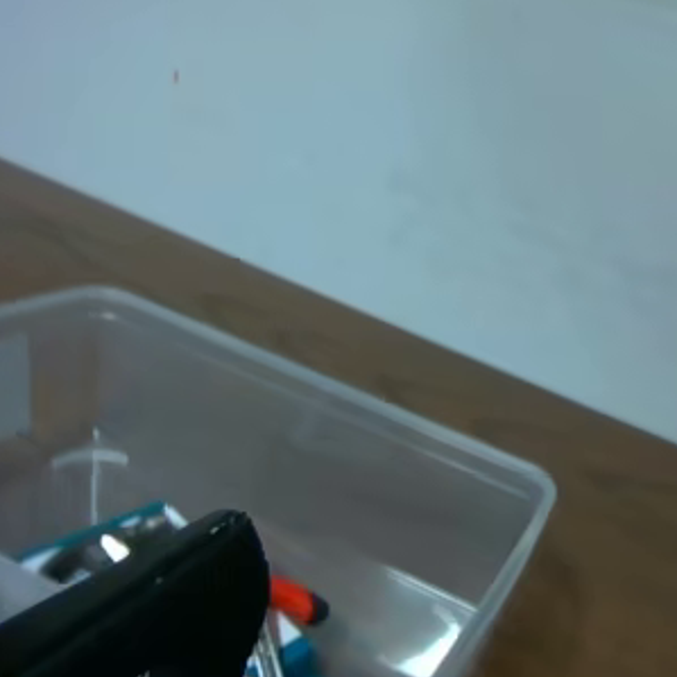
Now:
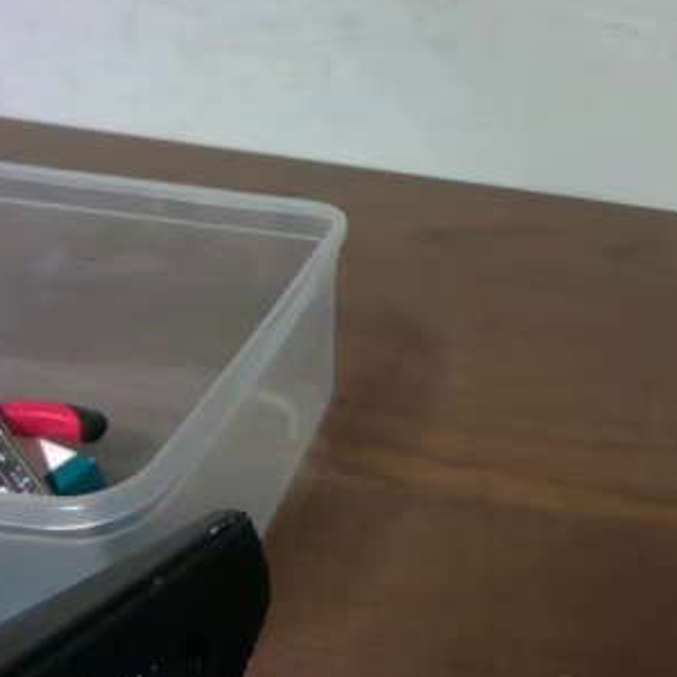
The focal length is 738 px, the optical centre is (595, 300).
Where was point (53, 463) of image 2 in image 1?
[284, 639]
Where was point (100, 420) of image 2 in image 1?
[324, 606]
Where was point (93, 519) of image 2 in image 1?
out of view
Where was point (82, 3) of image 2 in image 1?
[374, 213]
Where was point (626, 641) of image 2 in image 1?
out of view
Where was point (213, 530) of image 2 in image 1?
on the gripper
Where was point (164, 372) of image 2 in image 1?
[365, 562]
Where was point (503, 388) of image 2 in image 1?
[639, 661]
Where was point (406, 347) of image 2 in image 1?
[560, 591]
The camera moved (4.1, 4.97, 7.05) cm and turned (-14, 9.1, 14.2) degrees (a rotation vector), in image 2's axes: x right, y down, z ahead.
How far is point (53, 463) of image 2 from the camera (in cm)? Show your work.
In image 1: (284, 639)
Lens distortion: too large to triangulate
Estimated depth ≈ 27.5 cm
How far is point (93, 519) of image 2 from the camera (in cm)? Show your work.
In image 1: out of view, so can't triangulate
Estimated depth ≈ 17.8 cm
